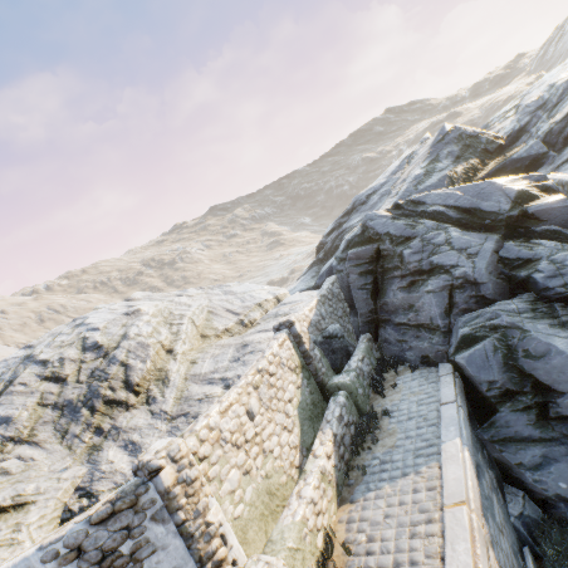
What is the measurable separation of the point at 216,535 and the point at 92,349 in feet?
36.6

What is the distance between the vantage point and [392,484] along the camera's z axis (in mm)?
8231

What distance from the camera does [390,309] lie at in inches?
549

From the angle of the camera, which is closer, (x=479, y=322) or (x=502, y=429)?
(x=502, y=429)

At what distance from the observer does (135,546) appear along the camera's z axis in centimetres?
589

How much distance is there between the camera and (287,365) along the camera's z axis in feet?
34.6

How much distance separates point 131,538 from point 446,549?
4583 millimetres

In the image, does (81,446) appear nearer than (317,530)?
No

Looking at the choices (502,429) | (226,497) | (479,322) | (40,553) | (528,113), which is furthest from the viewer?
(528,113)

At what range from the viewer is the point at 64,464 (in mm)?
10746

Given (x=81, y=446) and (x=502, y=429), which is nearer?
(x=502, y=429)

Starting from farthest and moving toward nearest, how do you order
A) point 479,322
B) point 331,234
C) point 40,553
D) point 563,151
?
point 331,234, point 563,151, point 479,322, point 40,553

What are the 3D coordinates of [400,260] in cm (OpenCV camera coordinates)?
(370, -77, 1319)

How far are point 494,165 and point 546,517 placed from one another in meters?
13.8

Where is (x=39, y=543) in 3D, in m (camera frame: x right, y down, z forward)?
(-3.56, 3.76, 5.81)

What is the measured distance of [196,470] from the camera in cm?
635

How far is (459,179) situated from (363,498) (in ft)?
46.3

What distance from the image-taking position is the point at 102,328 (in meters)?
16.7

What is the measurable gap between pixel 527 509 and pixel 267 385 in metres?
6.51

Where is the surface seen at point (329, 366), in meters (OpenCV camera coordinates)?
(1.38, 2.55, 12.80)

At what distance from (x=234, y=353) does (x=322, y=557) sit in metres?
7.74

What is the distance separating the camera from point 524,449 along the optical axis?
9705 mm

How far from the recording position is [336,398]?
10.7m
